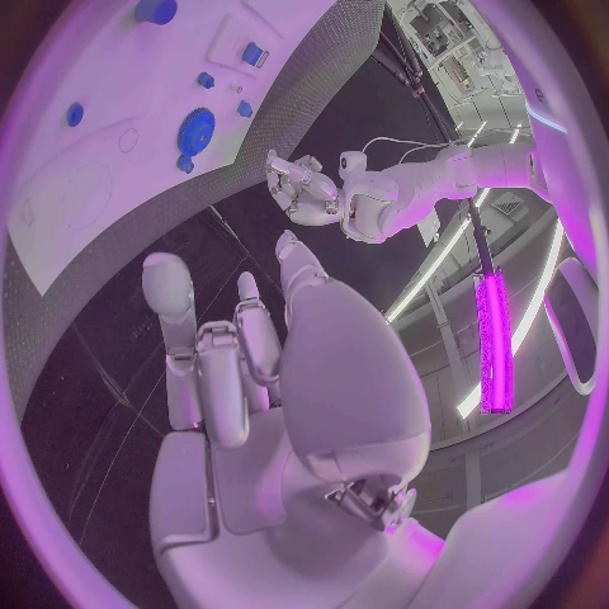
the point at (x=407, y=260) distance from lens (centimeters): 105.8
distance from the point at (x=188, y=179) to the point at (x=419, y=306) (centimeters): 295.0
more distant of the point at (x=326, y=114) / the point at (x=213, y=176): point at (x=326, y=114)
